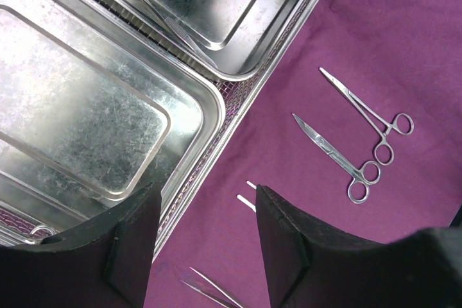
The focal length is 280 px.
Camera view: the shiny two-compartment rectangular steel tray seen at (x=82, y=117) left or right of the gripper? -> left
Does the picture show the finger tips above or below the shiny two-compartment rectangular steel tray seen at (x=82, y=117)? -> below
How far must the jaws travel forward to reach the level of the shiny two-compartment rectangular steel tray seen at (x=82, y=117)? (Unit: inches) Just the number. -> 3.9
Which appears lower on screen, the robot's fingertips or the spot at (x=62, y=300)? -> the spot at (x=62, y=300)
